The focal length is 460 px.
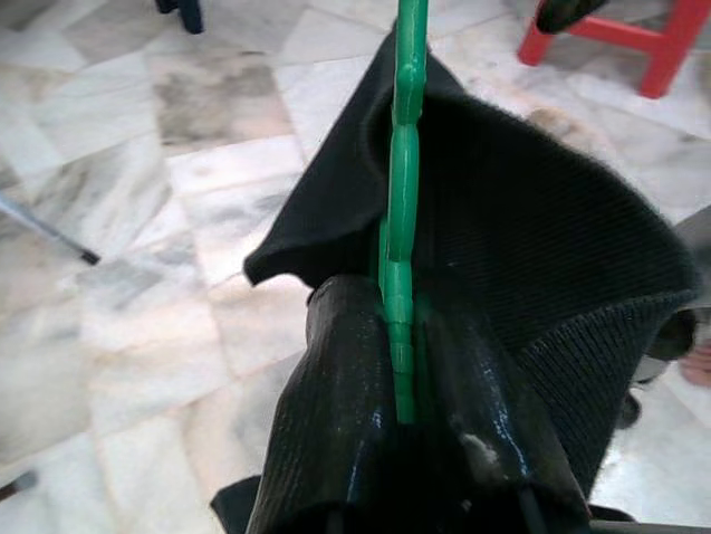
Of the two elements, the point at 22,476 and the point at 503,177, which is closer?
the point at 503,177

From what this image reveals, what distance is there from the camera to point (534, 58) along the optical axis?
110.6cm

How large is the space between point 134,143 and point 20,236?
32.7 centimetres

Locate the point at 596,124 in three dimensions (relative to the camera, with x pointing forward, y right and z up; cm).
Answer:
(102.0, 55.3, 32.6)

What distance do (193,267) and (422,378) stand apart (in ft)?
3.113

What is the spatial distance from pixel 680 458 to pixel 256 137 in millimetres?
1050

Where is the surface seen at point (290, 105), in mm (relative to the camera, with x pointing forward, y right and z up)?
(1105, -157, 395)

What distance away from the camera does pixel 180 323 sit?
0.903m

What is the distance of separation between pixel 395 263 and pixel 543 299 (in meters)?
0.032

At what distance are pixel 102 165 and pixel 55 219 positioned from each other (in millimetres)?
163

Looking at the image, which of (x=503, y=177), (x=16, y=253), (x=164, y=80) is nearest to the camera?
(x=503, y=177)

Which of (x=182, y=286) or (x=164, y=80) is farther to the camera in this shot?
(x=164, y=80)

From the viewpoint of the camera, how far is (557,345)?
0.275ft

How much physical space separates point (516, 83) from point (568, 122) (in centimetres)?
16.4

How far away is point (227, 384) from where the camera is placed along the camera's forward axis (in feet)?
2.777

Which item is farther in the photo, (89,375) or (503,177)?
(89,375)

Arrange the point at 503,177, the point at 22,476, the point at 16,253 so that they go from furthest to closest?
1. the point at 16,253
2. the point at 22,476
3. the point at 503,177

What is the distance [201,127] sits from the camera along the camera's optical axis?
1099mm

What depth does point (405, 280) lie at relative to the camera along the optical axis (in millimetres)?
84

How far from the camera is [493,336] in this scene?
0.067 m

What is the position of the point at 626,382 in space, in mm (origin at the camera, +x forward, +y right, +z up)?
(82, 50, -21)

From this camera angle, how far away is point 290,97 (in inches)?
43.94

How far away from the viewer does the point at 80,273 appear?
3.179ft
